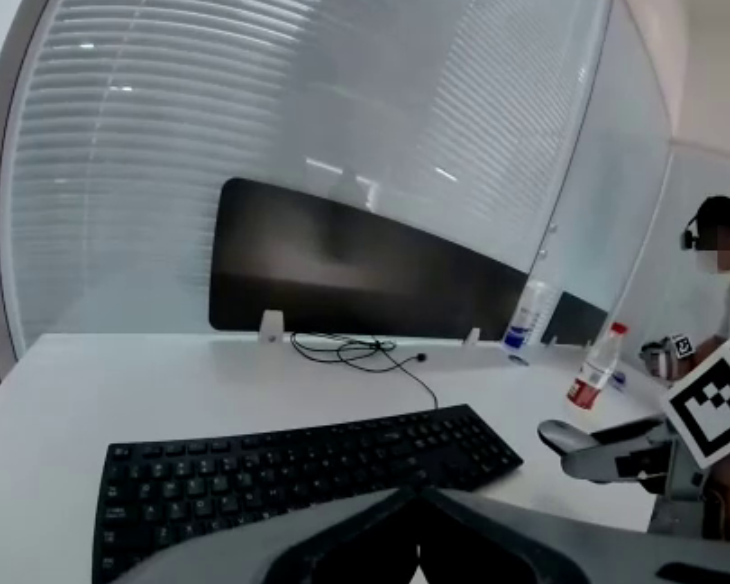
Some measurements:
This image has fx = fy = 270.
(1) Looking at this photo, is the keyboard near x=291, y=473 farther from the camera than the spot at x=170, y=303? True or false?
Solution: False.
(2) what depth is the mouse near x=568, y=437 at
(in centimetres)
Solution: Looks like 20.8 cm.
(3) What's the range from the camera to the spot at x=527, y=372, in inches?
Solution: 25.2 in from the camera.
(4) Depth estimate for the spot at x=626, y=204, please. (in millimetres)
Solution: It's about 1011 mm away.
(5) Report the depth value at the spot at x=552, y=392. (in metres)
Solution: 0.547 m, roughly.
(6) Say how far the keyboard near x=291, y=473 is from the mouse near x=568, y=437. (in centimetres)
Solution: About 28.5 cm apart.
